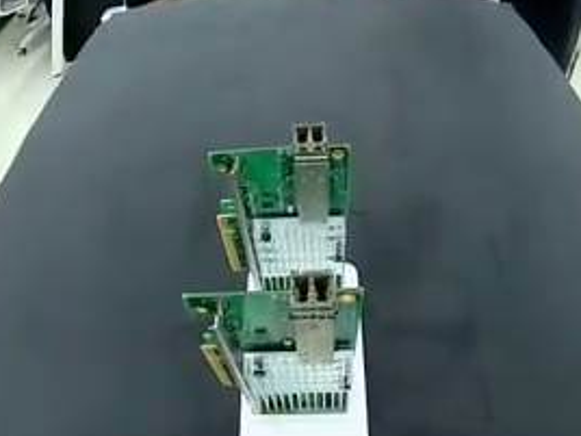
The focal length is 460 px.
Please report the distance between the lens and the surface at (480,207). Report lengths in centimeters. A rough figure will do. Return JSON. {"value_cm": 36}
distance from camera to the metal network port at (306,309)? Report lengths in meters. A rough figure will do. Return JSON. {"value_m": 0.16}
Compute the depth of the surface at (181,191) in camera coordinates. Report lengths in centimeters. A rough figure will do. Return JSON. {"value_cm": 40}
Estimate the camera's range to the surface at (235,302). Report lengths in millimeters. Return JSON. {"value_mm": 171}
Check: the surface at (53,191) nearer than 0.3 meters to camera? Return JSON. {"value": false}
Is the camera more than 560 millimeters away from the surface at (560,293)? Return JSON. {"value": false}
